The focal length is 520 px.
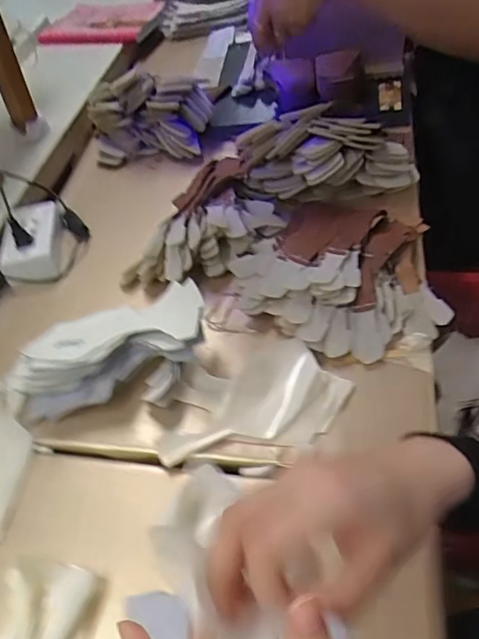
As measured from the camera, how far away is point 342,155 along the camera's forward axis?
66.7 cm

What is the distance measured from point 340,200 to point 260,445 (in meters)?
0.366

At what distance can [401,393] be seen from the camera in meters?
0.513

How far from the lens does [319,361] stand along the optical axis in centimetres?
53.9

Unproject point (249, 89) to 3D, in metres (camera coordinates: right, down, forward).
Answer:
(0.015, -0.372, 0.909)

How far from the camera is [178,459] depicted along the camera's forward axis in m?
0.485

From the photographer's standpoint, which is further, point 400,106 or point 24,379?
point 400,106

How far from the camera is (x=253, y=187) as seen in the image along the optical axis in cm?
71.9

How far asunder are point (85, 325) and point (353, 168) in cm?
38.0

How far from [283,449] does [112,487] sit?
0.562ft

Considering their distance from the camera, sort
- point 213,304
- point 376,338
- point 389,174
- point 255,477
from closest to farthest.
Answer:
1. point 255,477
2. point 376,338
3. point 213,304
4. point 389,174

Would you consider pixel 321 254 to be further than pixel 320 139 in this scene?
No

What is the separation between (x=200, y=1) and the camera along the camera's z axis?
1.270 metres

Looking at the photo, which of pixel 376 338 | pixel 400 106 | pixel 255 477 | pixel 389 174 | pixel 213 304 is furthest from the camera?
pixel 400 106

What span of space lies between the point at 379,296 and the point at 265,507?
36.6 centimetres

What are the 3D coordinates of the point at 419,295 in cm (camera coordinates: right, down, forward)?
(19.2, -2.3, 57.8)

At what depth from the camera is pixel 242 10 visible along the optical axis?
3.869 feet

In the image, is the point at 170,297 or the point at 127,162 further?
the point at 127,162

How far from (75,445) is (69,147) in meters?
0.529

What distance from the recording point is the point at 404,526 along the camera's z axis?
0.827 feet

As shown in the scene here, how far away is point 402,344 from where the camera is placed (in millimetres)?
540

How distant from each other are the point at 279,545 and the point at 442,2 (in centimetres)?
64.4

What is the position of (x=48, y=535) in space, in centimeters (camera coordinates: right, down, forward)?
(-17.9, 20.2, 46.1)
